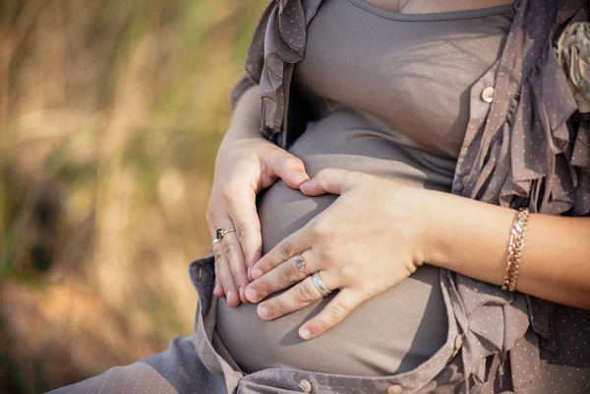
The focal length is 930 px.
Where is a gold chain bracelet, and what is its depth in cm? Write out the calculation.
Position in the image: (515, 248)
Edges: (508, 291), (522, 208)
Span in pixels = sqrt((522 - 508)**2 + (291 - 208)**2) = 84 px
True span ~ 6.3 cm
Distance = focal length * true span / span in pixels = 930 * 6.3 / 84 = 69.8 cm
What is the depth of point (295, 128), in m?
0.91
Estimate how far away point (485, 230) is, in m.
0.70
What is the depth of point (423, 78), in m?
0.74
